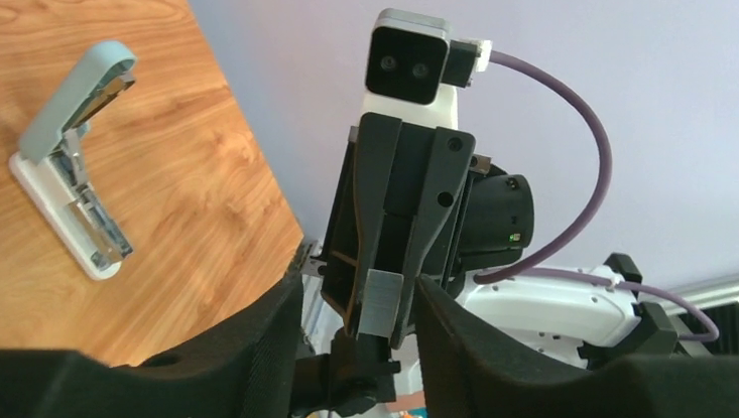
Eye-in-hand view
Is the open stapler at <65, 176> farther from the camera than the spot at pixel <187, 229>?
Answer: no
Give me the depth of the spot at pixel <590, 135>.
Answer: Around 67 cm.
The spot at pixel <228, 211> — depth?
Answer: Estimated at 53 cm.
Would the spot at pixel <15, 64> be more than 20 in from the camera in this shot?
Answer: no
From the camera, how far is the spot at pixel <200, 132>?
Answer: Depth: 52 cm.
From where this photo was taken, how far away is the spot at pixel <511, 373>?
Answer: Maybe 6 cm.
